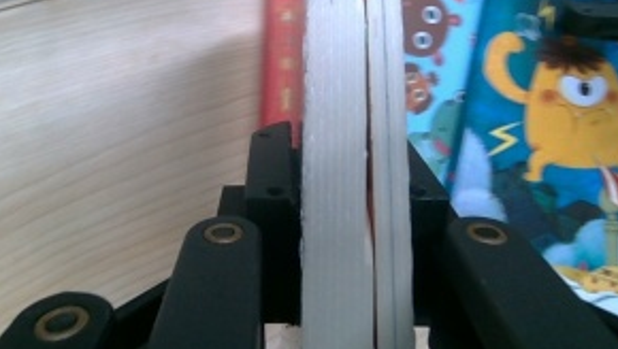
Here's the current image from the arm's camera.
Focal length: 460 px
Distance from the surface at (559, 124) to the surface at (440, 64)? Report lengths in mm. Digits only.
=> 78
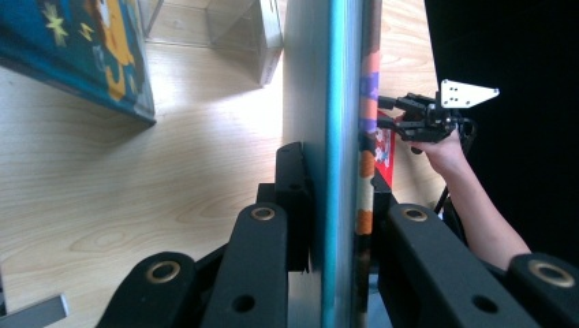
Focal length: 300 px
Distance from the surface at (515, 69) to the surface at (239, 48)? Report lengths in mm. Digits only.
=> 1263
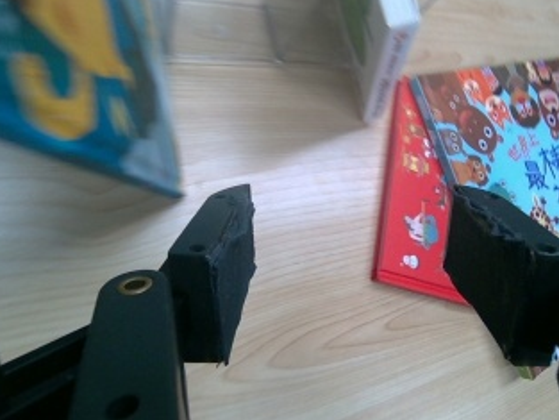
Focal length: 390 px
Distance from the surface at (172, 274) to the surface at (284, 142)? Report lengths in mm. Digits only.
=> 211
